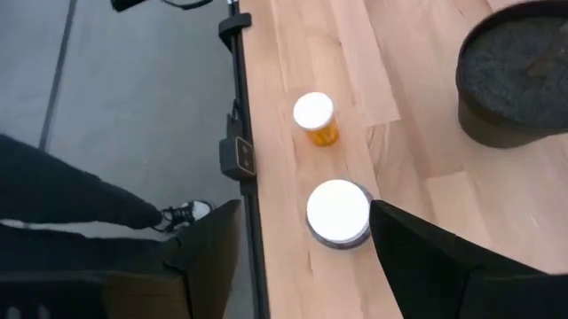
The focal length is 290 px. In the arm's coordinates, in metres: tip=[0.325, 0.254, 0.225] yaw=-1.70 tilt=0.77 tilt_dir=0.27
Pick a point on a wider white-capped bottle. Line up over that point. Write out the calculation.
Wider white-capped bottle: at (337, 213)
Where the gripper would land: (354, 236)
Gap right in the image ≈ -0.012 m
Gap up in the image ≈ 0.019 m
Image right, in the arm's axes = (cos(yaw), sin(yaw)) = (cos(-1.70), sin(-1.70)) = (-0.129, -0.992)
Image up, in the arm's axes = (-sin(yaw), cos(yaw)) = (0.992, -0.129)
Move = gap right × image right + gap up × image up = -0.012 × (-0.129, -0.992) + 0.019 × (0.992, -0.129) = (0.020, 0.009) m
Target = tip + move = (0.325, 0.254) + (0.020, 0.009) = (0.345, 0.263) m
Distance to move = √(0.020² + 0.009²) = 0.022 m
Lined up already (within 0.02 m)? 0.022 ≥ 0.02, so no
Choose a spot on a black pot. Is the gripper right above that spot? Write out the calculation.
Black pot: at (515, 81)
Where the gripper would land: (354, 236)
Gap right in the image ≈ 0.141 m
Gap up in the image ≈ 0.127 m
Image right, in the arm's axes = (cos(yaw), sin(yaw)) = (cos(-1.70), sin(-1.70)) = (-0.129, -0.992)
Image up, in the arm's axes = (-sin(yaw), cos(yaw)) = (0.992, -0.129)
Move = gap right × image right + gap up × image up = 0.141 × (-0.129, -0.992) + 0.127 × (0.992, -0.129) = (0.108, -0.156) m
Target = tip + move = (0.325, 0.254) + (0.108, -0.156) = (0.433, 0.098) m
Distance to move = √(0.108² + (-0.156)²) = 0.190 m
Lined up (within 0.02 m)? 0.190 ≥ 0.02, so no
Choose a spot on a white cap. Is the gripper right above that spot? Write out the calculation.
White cap: at (315, 117)
Where the gripper would land: (354, 236)
Gap right in the image ≈ -0.038 m
Gap up in the image ≈ 0.131 m
Image right, in the arm's axes = (cos(yaw), sin(yaw)) = (cos(-1.70), sin(-1.70)) = (-0.129, -0.992)
Image up, in the arm's axes = (-sin(yaw), cos(yaw)) = (0.992, -0.129)
Move = gap right × image right + gap up × image up = -0.038 × (-0.129, -0.992) + 0.131 × (0.992, -0.129) = (0.135, 0.021) m
Target = tip + move = (0.325, 0.254) + (0.135, 0.021) = (0.460, 0.275) m
Distance to move = √(0.135² + 0.021²) = 0.137 m
Lined up (within 0.02 m)? 0.137 ≥ 0.02, so no
